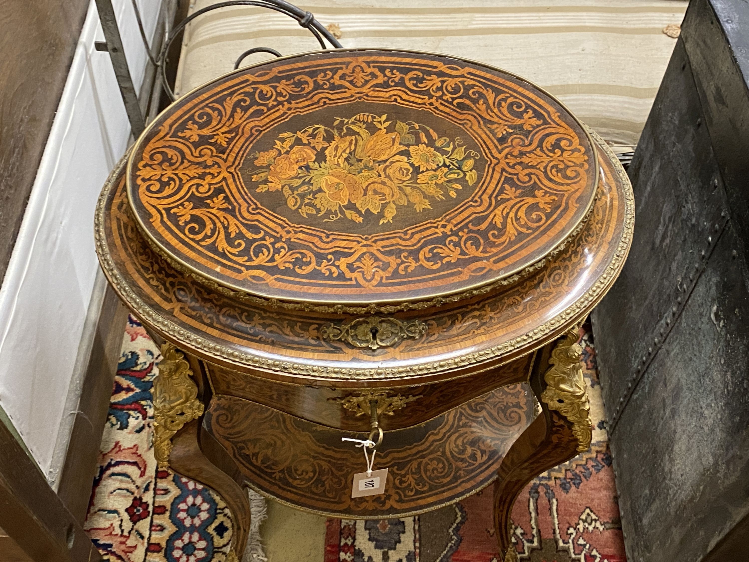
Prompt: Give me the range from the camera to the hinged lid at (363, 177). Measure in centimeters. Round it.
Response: 122 centimeters.

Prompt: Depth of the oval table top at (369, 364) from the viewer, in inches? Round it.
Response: About 43 inches.

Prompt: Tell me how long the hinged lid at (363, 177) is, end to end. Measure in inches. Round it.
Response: Somewhere around 21 inches.

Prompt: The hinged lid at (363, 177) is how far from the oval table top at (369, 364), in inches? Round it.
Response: The distance is about 9 inches.

